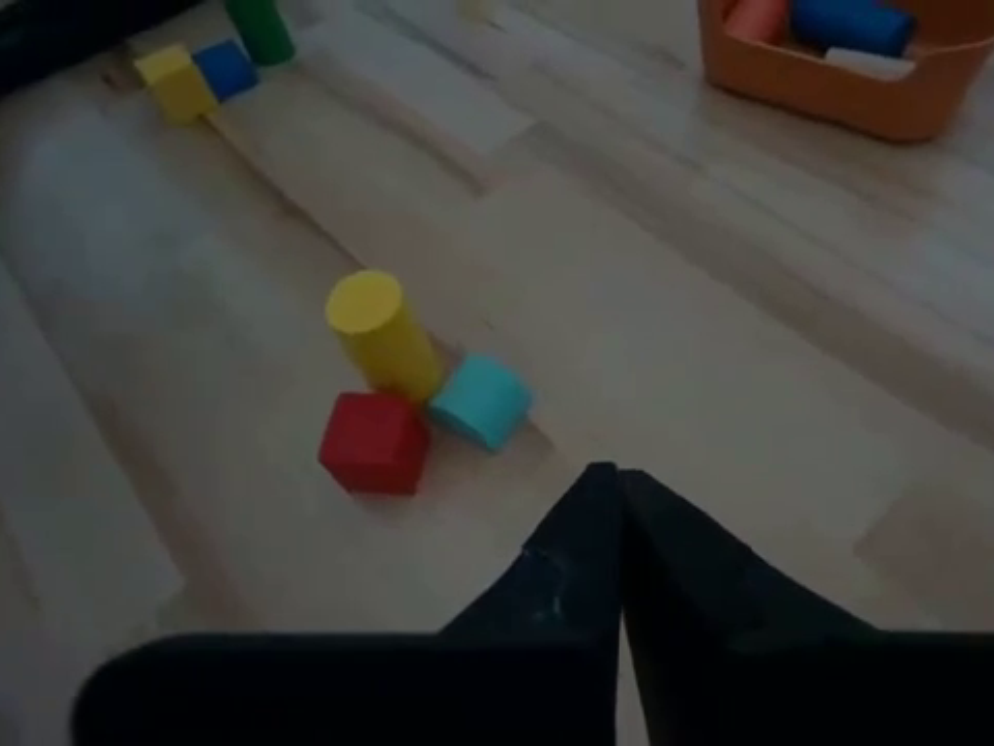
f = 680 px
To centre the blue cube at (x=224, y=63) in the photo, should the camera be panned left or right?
Left.
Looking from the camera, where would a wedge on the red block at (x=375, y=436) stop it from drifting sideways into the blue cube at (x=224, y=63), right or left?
Left.
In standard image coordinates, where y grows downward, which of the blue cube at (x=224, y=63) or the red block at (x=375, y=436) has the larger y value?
The red block.
